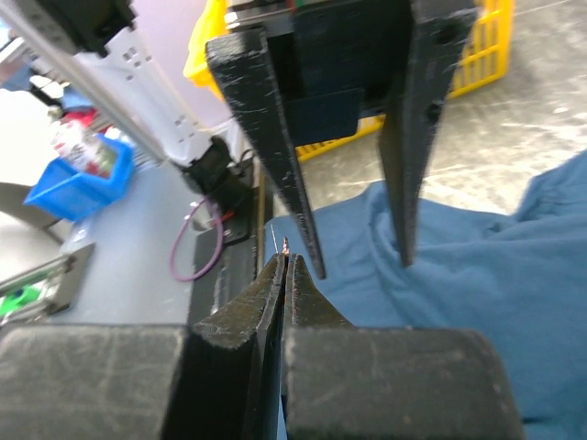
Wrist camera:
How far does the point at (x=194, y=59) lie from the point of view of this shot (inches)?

Close to 20in.

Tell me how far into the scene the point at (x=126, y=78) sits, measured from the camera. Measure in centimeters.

About 43cm from the camera.

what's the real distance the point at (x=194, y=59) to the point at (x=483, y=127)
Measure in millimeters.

Straight line: 422mm.

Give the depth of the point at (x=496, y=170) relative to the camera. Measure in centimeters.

Roughly 46cm from the viewpoint.

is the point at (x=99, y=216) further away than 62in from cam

No.

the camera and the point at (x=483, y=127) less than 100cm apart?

Yes.

